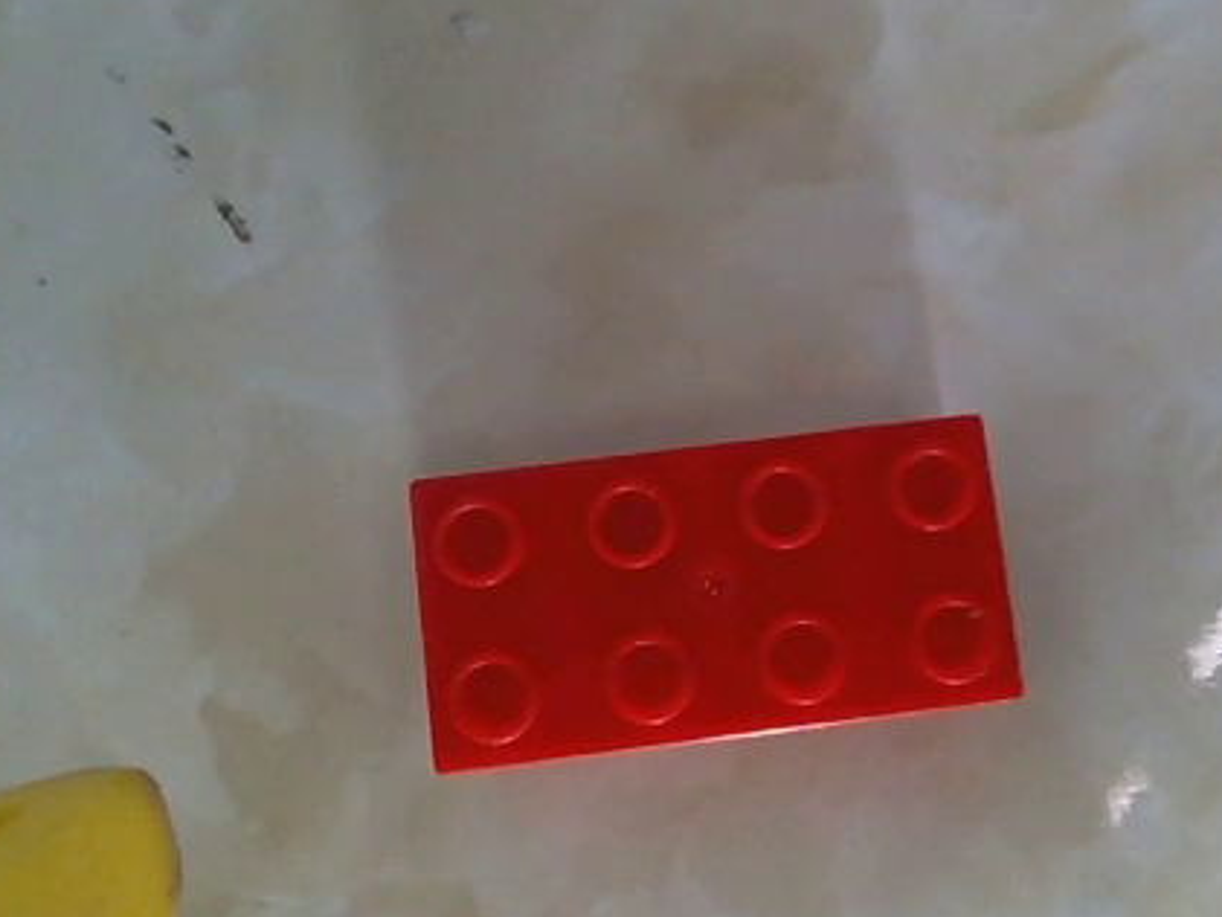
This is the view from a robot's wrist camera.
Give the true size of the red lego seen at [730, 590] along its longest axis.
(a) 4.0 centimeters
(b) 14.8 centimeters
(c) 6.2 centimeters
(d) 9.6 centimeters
c
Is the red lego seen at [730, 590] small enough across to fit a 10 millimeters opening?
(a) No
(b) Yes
a
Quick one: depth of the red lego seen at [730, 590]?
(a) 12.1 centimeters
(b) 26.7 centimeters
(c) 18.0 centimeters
a
